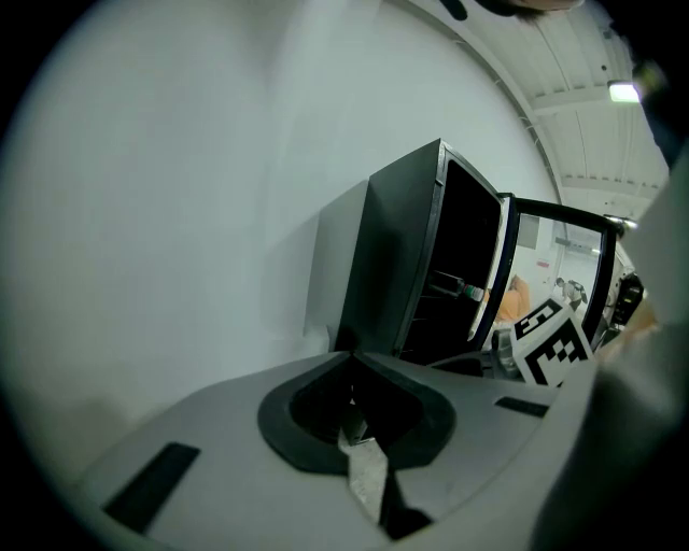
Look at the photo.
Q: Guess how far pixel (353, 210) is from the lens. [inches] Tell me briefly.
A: The depth of pixel (353, 210) is 23.7 in.
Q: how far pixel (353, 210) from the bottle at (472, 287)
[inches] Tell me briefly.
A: From pixel (353, 210) to the bottle at (472, 287) it is 19.7 in.
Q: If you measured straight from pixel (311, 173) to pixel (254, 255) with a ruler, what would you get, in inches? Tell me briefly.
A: The vector from pixel (311, 173) to pixel (254, 255) has a length of 12.3 in.
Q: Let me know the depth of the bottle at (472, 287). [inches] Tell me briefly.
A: In this image, the depth of the bottle at (472, 287) is roughly 17.7 in.
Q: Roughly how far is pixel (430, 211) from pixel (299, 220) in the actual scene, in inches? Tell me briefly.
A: Going straight from pixel (430, 211) to pixel (299, 220) covers 14.6 in.
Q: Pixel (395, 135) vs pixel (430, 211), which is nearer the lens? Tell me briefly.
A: Looking at pixel (395, 135) and pixel (430, 211), the camera sits closer to pixel (430, 211).
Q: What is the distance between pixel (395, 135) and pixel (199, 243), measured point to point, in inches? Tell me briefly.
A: As the crow flies, pixel (395, 135) to pixel (199, 243) is 33.2 in.
